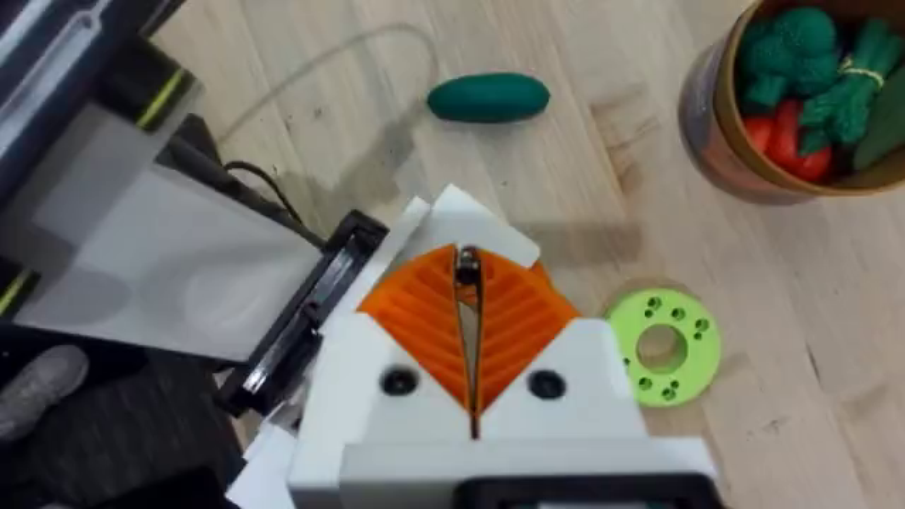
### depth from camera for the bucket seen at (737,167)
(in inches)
13.2

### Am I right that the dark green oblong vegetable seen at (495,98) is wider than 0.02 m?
Yes.

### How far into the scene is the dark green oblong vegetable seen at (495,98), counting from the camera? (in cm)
37.3

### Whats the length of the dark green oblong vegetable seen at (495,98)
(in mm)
88

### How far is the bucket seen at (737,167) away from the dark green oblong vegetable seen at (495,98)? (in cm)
16.8

